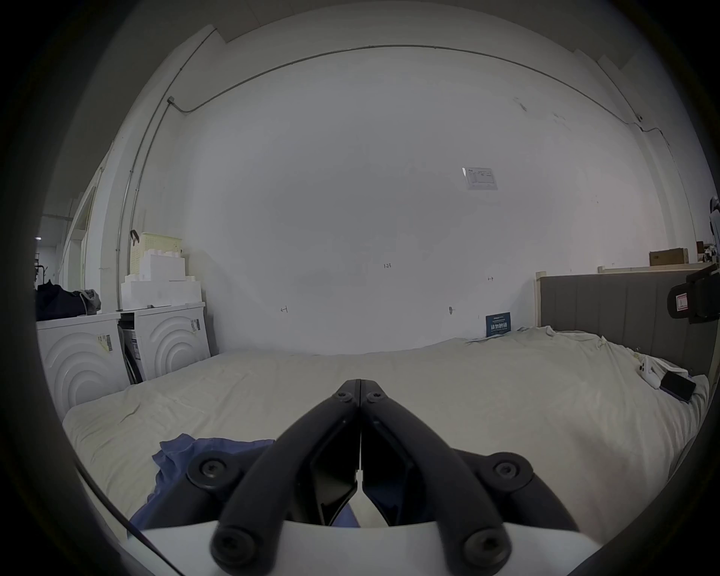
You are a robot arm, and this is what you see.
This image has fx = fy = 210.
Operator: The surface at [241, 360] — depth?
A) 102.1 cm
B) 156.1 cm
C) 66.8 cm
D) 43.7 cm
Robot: A
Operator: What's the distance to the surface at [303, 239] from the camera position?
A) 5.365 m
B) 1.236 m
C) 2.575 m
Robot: B
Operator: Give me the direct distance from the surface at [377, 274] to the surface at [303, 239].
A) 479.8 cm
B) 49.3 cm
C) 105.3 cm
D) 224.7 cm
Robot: B
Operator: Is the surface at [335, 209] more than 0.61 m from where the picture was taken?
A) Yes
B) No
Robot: A
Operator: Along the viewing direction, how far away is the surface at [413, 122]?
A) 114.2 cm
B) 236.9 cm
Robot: A
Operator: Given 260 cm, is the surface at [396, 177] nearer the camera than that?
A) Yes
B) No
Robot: A
